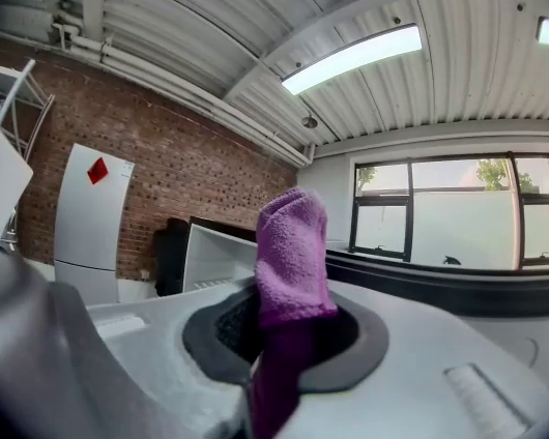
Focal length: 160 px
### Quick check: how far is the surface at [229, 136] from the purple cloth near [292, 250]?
2.32 m

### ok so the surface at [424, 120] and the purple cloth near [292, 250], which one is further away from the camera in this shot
the surface at [424, 120]

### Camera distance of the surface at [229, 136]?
1.98 m

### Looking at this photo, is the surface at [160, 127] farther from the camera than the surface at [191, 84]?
yep

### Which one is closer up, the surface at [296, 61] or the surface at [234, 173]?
the surface at [296, 61]

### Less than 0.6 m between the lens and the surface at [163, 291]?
nope

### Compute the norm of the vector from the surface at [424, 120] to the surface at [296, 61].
1.77 m

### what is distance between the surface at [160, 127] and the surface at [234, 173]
1.10 m

